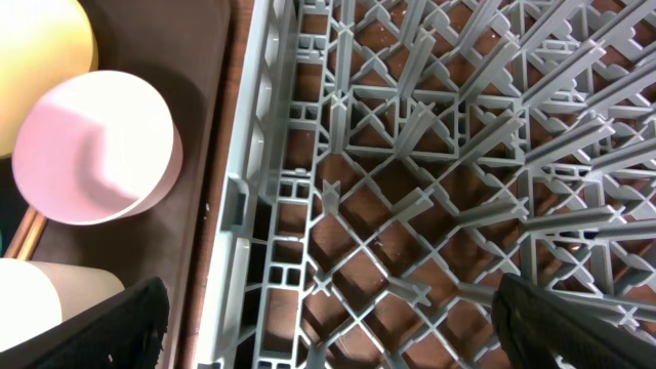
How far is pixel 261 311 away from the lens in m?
0.25

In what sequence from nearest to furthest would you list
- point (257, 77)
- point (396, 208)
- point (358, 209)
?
point (257, 77) < point (396, 208) < point (358, 209)

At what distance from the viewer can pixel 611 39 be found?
0.28m

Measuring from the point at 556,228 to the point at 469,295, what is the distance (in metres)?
0.07

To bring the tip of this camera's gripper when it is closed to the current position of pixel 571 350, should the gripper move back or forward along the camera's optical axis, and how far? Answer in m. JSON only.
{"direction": "back", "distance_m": 0.028}

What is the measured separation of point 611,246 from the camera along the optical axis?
0.25 m

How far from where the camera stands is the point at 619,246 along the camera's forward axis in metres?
0.25

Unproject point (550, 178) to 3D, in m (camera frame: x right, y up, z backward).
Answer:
(0.181, 0.003, -0.264)

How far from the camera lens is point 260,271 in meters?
0.25

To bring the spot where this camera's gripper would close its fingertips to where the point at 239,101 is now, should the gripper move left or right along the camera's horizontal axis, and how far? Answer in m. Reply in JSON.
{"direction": "left", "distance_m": 0.049}

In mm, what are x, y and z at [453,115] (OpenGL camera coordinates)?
(107, 56, -277)

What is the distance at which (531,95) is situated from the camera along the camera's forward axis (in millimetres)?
269

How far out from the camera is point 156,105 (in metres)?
0.26

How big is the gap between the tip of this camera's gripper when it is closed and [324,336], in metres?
0.18

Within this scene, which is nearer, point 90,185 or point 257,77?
point 257,77

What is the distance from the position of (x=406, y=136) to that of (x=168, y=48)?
240 mm

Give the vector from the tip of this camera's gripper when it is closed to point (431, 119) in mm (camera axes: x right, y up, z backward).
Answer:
(64, 73, -106)

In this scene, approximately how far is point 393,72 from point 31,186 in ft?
0.97

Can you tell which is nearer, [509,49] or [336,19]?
[509,49]

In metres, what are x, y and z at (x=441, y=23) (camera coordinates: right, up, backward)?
(0.103, 0.142, -0.294)

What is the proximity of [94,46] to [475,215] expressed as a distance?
1.147ft

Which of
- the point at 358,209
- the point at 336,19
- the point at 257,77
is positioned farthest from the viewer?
the point at 336,19

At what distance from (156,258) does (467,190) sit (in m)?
0.26

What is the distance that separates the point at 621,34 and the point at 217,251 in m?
0.38

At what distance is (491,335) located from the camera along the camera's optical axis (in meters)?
0.25

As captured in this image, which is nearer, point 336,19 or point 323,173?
point 323,173

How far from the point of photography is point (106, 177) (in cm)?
28.1
